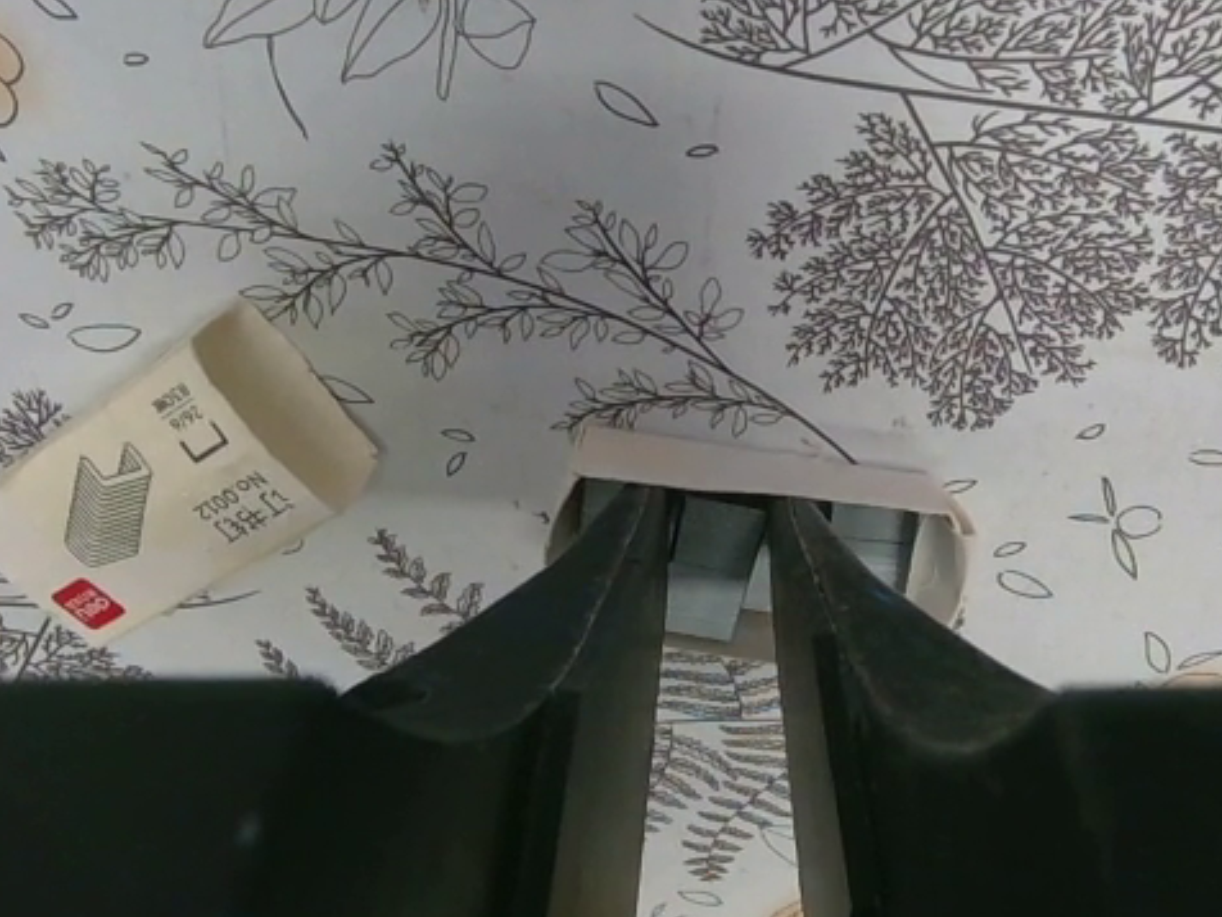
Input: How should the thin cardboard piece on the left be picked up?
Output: Gently, without crushing it
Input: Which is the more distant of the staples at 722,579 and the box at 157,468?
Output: staples
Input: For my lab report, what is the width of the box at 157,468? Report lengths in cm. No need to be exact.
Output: 3
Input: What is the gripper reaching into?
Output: An open box of staples
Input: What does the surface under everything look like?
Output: White with dark line drawings of plants
